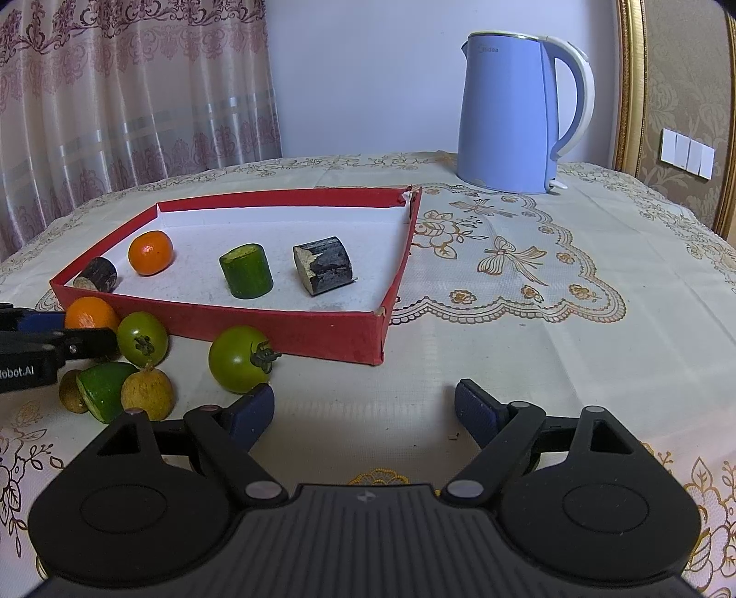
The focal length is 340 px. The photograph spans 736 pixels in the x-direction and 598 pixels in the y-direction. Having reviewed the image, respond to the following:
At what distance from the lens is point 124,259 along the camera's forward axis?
1.014 ft

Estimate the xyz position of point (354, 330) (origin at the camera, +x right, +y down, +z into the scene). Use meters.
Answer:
(-0.005, 0.012, 0.164)

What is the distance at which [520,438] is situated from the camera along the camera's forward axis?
0.238 ft

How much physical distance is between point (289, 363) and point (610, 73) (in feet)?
3.405

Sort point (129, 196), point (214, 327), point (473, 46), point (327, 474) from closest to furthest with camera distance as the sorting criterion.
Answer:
point (327, 474), point (214, 327), point (473, 46), point (129, 196)

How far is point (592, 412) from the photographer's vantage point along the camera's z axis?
0.078 metres

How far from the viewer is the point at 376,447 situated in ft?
0.457

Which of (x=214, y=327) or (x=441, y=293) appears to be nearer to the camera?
(x=214, y=327)

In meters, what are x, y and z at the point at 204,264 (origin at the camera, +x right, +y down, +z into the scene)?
(-0.141, -0.037, 0.279)

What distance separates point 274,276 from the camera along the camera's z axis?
0.256 meters

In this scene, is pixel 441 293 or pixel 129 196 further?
pixel 129 196

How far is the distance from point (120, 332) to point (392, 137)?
110.2cm

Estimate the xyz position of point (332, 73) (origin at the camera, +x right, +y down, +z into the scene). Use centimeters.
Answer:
(-11.1, -81.7, 100.7)

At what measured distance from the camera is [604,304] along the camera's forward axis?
0.209 metres

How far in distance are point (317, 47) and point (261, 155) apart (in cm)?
50.4

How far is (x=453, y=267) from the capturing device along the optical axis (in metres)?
0.257

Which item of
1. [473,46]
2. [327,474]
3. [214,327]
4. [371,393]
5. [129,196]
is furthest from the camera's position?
[129,196]

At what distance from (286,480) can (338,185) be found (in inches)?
15.37

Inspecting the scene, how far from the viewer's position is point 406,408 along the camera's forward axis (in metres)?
0.156

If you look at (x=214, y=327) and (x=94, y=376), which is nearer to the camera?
(x=94, y=376)

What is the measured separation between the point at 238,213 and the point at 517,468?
1.158ft

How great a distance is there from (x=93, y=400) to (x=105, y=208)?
59.9 cm

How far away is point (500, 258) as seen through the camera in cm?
26.4
